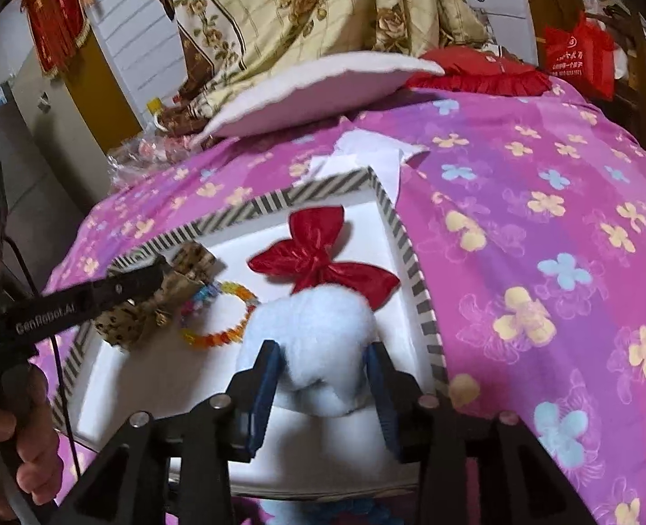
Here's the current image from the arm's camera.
the surface at 132,355 depth from viewpoint: 0.201m
the surface at 151,197/the surface at 348,382 farther from lens: The surface at 151,197
more remote of the surface at 318,439 and the surface at 436,212: The surface at 436,212
